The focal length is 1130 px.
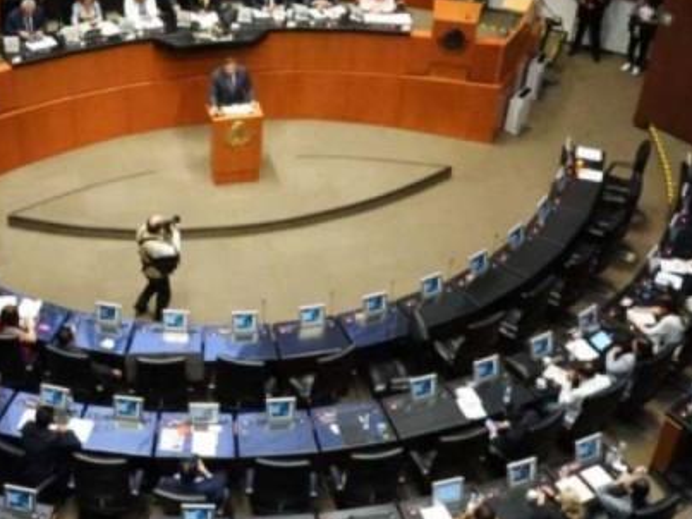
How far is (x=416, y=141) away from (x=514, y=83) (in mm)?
1720

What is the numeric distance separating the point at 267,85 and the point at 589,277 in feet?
18.4

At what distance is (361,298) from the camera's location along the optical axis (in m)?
13.5

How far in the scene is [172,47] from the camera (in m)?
15.4

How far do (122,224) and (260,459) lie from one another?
5.24 meters

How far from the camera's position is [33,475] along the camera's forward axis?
9.86m

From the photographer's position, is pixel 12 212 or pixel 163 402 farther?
pixel 12 212

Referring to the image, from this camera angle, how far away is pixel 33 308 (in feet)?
38.2

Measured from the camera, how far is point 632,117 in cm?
1717

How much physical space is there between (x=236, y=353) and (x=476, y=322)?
8.55ft

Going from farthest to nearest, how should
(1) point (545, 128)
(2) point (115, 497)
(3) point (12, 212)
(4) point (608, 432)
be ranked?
1. (1) point (545, 128)
2. (3) point (12, 212)
3. (4) point (608, 432)
4. (2) point (115, 497)

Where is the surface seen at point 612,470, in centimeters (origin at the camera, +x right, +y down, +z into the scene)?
(235, 186, 1029)

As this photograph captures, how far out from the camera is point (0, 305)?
11695 millimetres

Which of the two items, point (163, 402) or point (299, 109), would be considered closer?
point (163, 402)

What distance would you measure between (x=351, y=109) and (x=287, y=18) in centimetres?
164

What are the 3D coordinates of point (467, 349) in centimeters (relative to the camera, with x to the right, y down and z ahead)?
(125, 93, 1184)

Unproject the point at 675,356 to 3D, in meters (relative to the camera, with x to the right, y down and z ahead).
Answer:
(3.30, 0.97, 11.66)

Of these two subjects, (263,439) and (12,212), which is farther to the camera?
(12,212)

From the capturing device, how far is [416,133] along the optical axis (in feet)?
54.5

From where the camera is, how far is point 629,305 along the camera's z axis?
12.4 m

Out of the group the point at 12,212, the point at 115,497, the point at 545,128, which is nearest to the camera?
the point at 115,497

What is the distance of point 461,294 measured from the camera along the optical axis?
12.3 m

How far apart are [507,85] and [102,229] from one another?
6.26m
